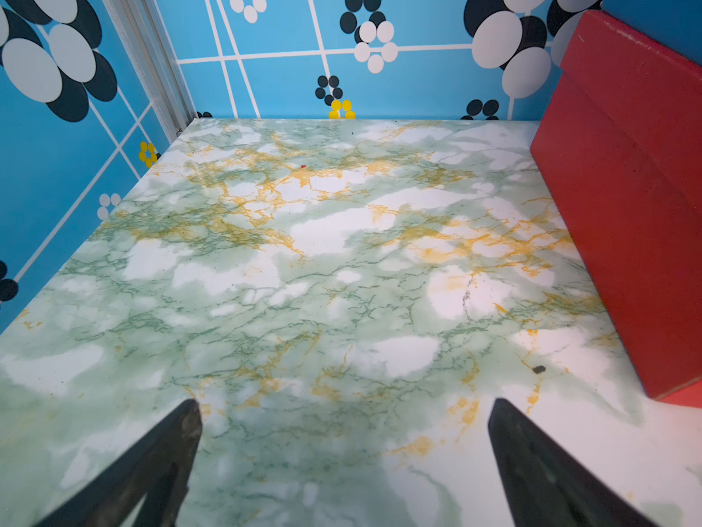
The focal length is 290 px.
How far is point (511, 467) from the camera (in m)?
0.08
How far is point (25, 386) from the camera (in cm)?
17.8
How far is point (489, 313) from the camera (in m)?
0.20
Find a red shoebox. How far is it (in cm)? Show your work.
Pixel: (638, 147)
Edge pixels: (638, 32), (638, 374)
Apparent size = 374 - 32 = 342 px
True size ≈ 19.7 cm
Depth = focal length * true size / apparent size = 290 * 19.7 / 342 = 16.7 cm
